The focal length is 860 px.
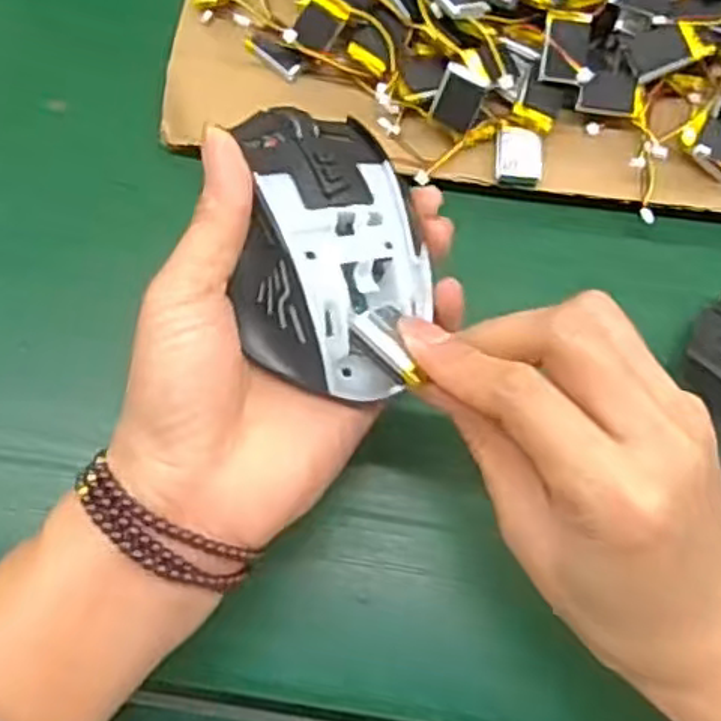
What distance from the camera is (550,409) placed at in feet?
0.779

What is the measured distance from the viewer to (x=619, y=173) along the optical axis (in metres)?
0.385

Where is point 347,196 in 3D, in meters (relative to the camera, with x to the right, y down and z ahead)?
(-0.004, -0.057, 0.288)

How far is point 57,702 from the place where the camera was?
0.896 feet

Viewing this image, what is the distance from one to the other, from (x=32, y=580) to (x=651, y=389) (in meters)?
0.191

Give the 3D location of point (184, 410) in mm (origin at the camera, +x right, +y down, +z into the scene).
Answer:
(-53, 13, 263)

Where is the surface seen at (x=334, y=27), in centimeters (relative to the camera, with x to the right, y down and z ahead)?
(-1.2, -15.4, 37.8)

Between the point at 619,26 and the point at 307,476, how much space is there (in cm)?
25.3

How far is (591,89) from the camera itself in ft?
1.236

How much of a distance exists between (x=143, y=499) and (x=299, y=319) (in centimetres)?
7.2

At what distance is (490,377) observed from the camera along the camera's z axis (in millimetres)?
246

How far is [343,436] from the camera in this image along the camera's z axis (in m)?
0.293

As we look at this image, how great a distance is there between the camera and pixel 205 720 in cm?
32.5

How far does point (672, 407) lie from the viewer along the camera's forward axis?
243mm

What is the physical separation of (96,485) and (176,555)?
0.107ft

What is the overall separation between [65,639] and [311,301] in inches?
4.84

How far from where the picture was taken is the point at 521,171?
37.8cm
